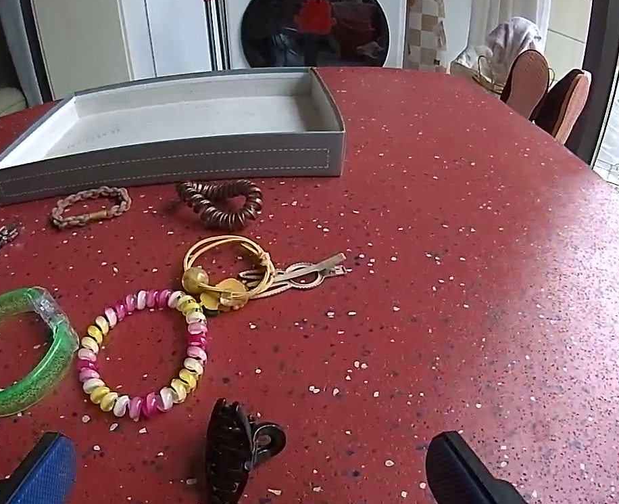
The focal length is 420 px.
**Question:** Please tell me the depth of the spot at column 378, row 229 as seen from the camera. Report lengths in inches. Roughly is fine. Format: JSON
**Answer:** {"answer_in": 10}

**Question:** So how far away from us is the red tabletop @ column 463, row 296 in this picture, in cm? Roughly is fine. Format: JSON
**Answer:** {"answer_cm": 21}

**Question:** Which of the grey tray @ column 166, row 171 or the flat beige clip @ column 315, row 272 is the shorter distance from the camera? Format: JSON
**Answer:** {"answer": "flat beige clip"}

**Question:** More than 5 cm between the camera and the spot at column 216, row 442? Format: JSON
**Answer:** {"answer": true}

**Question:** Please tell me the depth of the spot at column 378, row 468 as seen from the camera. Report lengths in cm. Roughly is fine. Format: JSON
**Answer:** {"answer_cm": 14}

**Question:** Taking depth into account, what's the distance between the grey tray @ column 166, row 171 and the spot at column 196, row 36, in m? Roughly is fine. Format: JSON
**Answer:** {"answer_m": 1.23}

